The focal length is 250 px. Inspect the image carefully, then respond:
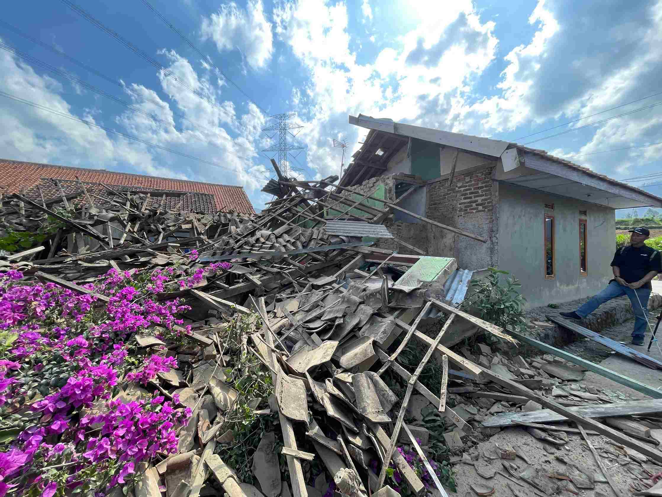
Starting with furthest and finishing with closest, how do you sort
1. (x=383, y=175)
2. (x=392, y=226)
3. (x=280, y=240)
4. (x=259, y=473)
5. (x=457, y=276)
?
1. (x=383, y=175)
2. (x=392, y=226)
3. (x=280, y=240)
4. (x=457, y=276)
5. (x=259, y=473)

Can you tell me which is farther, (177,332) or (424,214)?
(424,214)

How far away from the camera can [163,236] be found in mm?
7422

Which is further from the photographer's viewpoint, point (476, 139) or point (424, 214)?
point (424, 214)

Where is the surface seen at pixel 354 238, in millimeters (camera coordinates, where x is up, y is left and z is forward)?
(235, -572, 6215)

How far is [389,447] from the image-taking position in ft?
6.57

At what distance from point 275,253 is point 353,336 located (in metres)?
2.92

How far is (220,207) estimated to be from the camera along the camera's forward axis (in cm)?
1956

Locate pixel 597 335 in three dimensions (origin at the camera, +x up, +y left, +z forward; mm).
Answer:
(-1664, -5130, 4883)

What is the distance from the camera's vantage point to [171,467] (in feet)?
6.24

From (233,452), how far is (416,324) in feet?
7.00

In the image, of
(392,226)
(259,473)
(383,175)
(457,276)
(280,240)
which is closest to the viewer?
(259,473)

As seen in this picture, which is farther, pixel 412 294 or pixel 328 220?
pixel 328 220

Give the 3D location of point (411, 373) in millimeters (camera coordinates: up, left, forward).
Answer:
(-1473, -945, 2992)

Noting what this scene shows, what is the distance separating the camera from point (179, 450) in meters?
2.02

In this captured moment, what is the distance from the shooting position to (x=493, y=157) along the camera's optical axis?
19.4 feet

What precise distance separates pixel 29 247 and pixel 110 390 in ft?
20.6

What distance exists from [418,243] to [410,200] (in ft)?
5.02

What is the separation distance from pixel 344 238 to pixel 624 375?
530 cm

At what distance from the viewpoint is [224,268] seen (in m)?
4.77

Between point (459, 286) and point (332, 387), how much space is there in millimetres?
2824

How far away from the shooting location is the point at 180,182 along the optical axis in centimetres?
2488

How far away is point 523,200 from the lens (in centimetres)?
645
